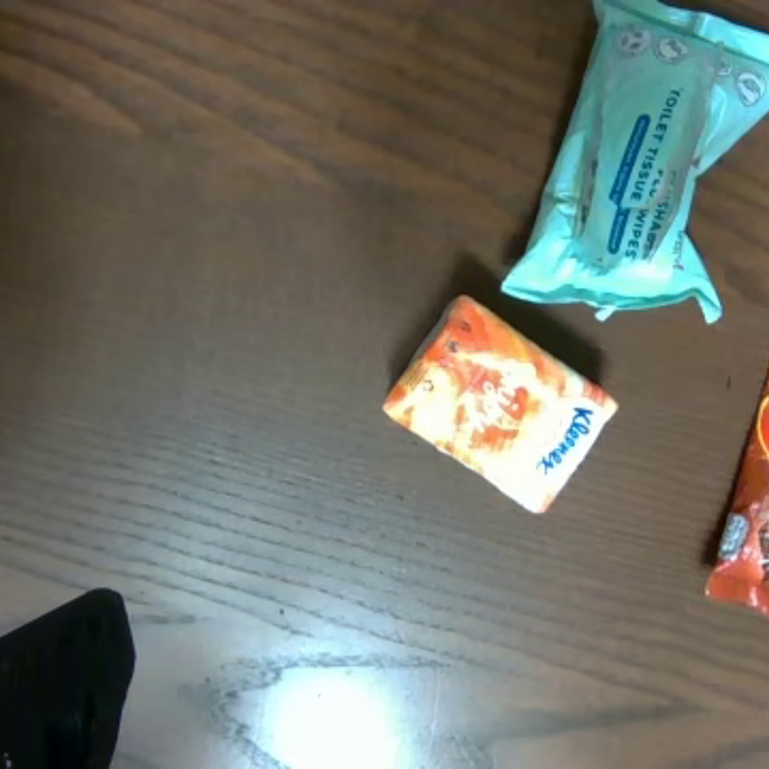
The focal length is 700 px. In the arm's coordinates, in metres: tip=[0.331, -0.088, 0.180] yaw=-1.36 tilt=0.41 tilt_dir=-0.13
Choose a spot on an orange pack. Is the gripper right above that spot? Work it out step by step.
Orange pack: at (490, 398)
Where the gripper would land: (386, 436)
Gap right in the picture ≈ 0.037 m
Gap up in the picture ≈ 0.019 m
Picture right, in the arm's axes = (cos(yaw), sin(yaw)) = (cos(-1.36), sin(-1.36)) = (0.209, -0.978)
Picture up, in the arm's axes = (-sin(yaw), cos(yaw)) = (0.978, 0.209)
Move = gap right × picture right + gap up × picture up = 0.037 × (0.209, -0.978) + 0.019 × (0.978, 0.209) = (0.026, -0.032) m
Target = tip + move = (0.331, -0.088) + (0.026, -0.032) = (0.357, -0.120) m
Length of the move = √(0.026² + (-0.032)²) = 0.041 m
Lined up (within 0.02 m)? 0.041 ≥ 0.02, so no
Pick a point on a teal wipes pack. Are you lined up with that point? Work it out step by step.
Teal wipes pack: at (691, 75)
Where the gripper would land: (386, 436)
Gap right in the picture ≈ 0.102 m
Gap up in the picture ≈ 0.133 m
Picture right, in the arm's axes = (cos(yaw), sin(yaw)) = (cos(-1.36), sin(-1.36)) = (0.209, -0.978)
Picture up, in the arm's axes = (-sin(yaw), cos(yaw)) = (0.978, 0.209)
Move = gap right × picture right + gap up × picture up = 0.102 × (0.209, -0.978) + 0.133 × (0.978, 0.209) = (0.151, -0.072) m
Target = tip + move = (0.331, -0.088) + (0.151, -0.072) = (0.482, -0.160) m
Length of the move = √(0.151² + (-0.072)²) = 0.167 m
Lined up (within 0.02 m)? 0.167 ≥ 0.02, so no
